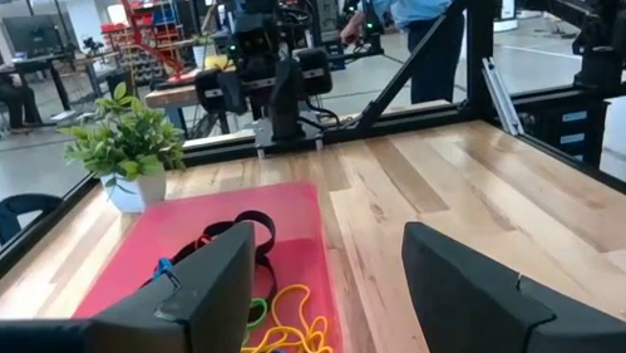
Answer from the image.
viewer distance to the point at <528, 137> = 65.0cm
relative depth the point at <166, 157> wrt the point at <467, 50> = -14.2cm
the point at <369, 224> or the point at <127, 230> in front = the point at <369, 224>
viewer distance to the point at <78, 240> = 54.4cm
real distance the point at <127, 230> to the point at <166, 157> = 11.7cm
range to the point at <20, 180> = 369.5cm
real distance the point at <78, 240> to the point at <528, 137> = 68.7cm
